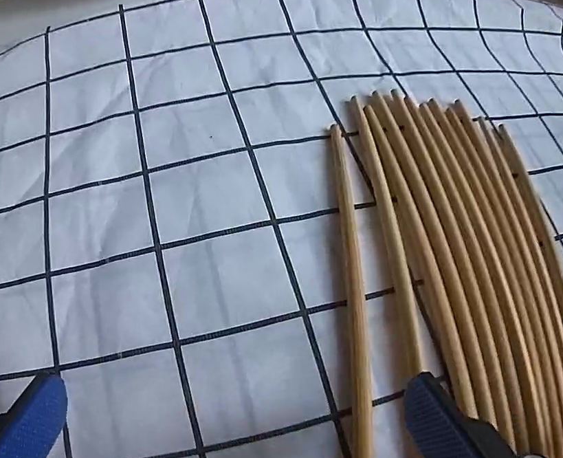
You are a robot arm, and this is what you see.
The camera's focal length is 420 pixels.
Input: Based on this photo, what's the distance between the surface at (x=71, y=276) and the white checked cloth near (x=100, y=243)? [millimetres] A rough figure will do.
Output: roughly 18 mm
Input: Which object lies further away from the lens, the surface at (x=50, y=428) or the surface at (x=415, y=450)?
Output: the surface at (x=415, y=450)
Input: Camera distance of the surface at (x=75, y=169)? [millimetres] A rough figure will do.
Output: roughly 175 mm
